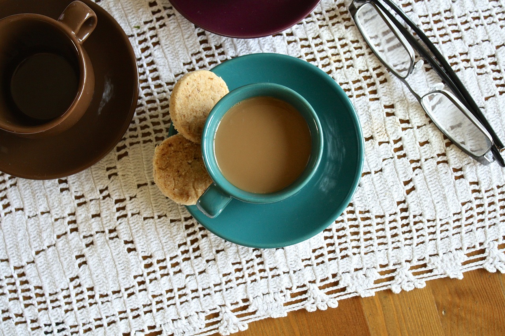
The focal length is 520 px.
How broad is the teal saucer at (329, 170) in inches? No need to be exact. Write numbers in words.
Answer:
Five inches
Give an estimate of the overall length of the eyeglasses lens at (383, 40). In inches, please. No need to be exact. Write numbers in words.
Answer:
Two inches
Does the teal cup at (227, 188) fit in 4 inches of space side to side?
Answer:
Yes
